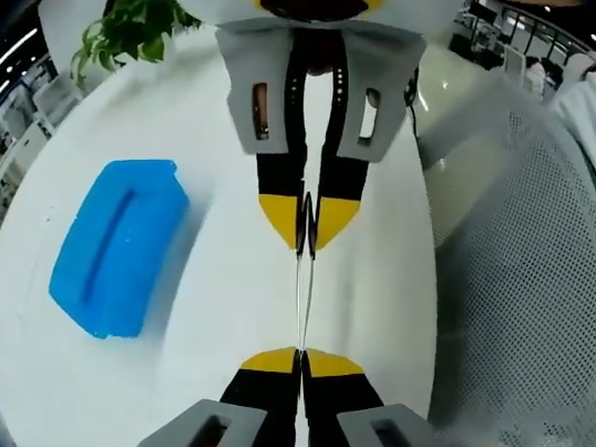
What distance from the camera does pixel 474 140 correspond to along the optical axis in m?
0.198

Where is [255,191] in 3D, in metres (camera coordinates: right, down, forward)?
(-0.043, -0.032, 0.231)

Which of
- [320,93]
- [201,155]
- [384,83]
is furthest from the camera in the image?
[320,93]

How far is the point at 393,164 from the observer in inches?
9.61

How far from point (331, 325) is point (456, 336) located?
123 mm

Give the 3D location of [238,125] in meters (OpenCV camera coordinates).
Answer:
(-0.027, -0.045, 0.098)

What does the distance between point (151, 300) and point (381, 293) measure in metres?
0.203

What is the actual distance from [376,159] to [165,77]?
62.1 centimetres

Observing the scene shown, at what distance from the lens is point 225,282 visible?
7.27 inches

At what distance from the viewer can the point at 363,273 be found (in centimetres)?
18.4

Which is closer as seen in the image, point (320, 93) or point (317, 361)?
point (317, 361)

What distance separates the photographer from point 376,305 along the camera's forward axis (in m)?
0.169

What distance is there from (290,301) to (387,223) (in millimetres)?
112

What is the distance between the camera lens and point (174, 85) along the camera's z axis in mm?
400

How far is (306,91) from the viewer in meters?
0.332

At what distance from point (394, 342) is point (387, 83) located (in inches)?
6.71

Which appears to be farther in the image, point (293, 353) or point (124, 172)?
point (124, 172)

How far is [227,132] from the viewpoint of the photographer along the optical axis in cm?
28.5

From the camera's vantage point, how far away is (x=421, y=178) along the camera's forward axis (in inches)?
9.17

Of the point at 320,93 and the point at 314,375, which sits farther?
the point at 320,93

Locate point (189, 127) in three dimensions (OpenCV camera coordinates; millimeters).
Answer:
(-161, -145, 302)

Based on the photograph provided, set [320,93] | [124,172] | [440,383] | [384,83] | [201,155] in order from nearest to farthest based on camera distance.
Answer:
[384,83] < [440,383] < [124,172] < [201,155] < [320,93]

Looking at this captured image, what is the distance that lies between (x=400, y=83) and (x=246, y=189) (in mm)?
184
